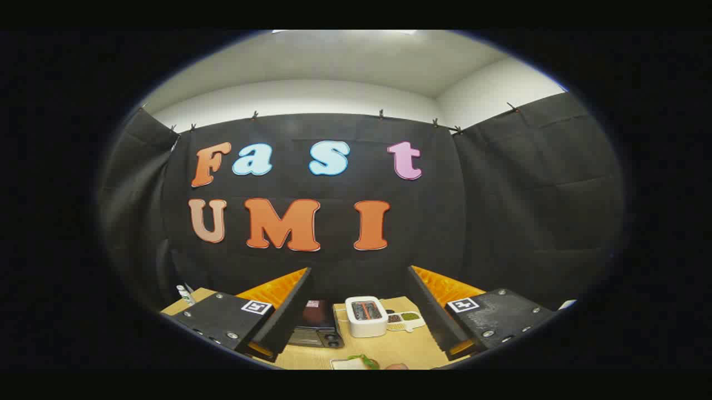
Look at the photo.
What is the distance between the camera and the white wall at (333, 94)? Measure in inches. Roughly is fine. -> 65
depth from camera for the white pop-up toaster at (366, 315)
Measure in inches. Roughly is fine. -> 23
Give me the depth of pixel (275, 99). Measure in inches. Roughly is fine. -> 59
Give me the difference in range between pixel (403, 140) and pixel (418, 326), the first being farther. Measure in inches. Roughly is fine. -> 17
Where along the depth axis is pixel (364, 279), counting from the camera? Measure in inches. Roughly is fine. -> 35
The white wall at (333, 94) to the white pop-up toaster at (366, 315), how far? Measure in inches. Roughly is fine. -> 88
